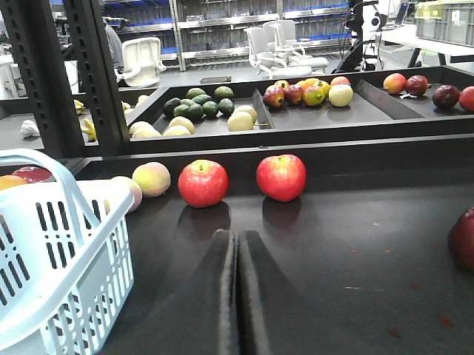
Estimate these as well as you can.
- 3D dist the apple near (x=282, y=174) to the basket near (x=67, y=275): 17.5 in
- width of the apple near (x=282, y=174): 3.7 in
- closer to viewer the apple near (x=282, y=174) vs the basket near (x=67, y=275): the basket
